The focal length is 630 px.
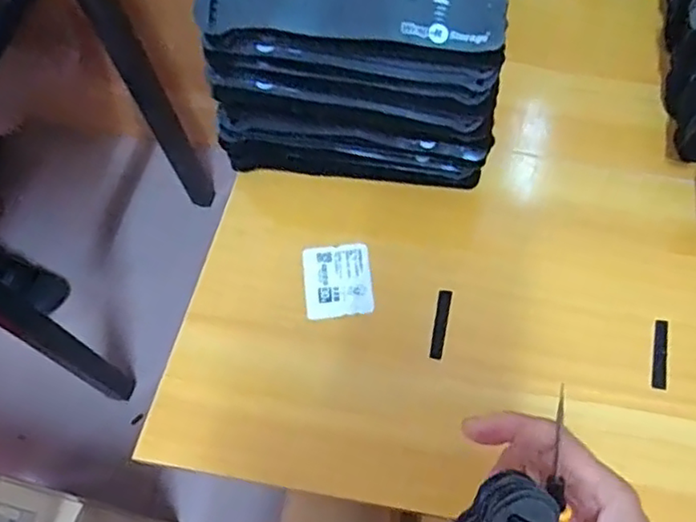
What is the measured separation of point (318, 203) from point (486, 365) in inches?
7.37

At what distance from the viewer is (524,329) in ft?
1.474

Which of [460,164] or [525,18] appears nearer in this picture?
[460,164]

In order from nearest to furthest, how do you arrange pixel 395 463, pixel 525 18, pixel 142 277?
pixel 395 463
pixel 525 18
pixel 142 277

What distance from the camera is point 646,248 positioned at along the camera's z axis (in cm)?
47.2

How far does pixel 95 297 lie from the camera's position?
1101 mm

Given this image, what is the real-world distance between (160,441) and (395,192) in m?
0.252

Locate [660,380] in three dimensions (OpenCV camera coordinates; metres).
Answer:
(0.225, 0.086, 0.422)

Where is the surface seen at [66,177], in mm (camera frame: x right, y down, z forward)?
(-474, -138, 1179)

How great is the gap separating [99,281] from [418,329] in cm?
79.9

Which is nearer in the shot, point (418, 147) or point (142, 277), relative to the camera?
point (418, 147)

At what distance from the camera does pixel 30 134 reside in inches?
45.01

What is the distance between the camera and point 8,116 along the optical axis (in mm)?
1003

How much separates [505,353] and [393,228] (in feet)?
0.434

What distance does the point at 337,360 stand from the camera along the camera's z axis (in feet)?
1.482

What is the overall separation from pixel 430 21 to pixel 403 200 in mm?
136

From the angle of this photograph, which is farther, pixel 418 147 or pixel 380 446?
pixel 418 147

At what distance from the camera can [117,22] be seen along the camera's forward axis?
2.773 feet

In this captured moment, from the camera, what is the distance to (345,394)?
43.8cm

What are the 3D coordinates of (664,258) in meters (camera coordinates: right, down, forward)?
(0.247, -0.002, 0.465)

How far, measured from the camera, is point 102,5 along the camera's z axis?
2.725ft

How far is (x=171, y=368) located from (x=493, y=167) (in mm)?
293

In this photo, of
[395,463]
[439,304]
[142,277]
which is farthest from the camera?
[142,277]
